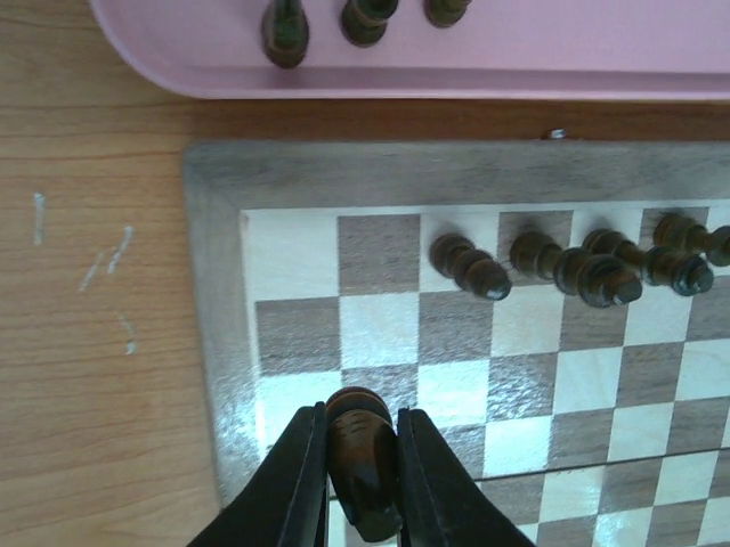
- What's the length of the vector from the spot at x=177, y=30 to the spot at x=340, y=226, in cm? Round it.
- 9 centimeters
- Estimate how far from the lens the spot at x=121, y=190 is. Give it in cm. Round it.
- 17 centimeters
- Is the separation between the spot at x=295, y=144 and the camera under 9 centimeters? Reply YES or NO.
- NO
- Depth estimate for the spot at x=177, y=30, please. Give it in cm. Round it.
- 16 centimeters
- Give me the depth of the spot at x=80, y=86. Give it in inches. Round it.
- 6 inches
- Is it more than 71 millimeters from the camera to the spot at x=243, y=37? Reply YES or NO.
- YES
